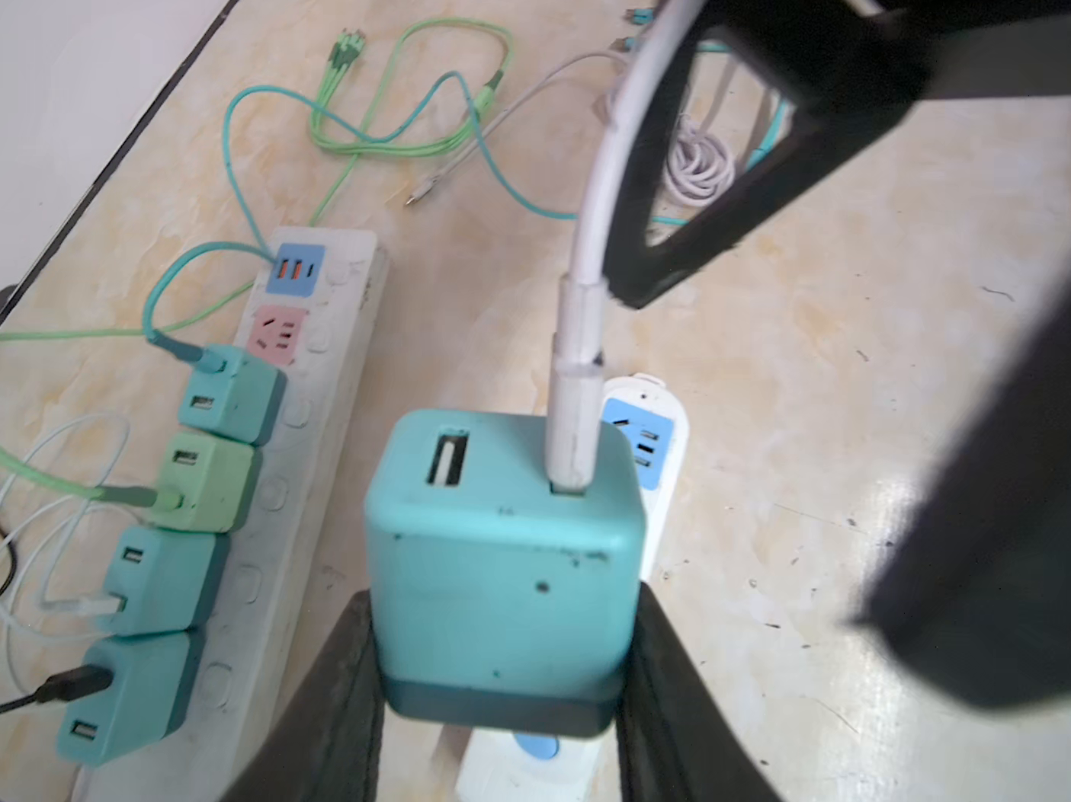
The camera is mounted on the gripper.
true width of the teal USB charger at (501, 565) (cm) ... 3.8
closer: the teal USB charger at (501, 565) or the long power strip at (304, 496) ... teal USB charger
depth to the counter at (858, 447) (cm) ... 25.4
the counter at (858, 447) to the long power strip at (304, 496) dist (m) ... 0.285
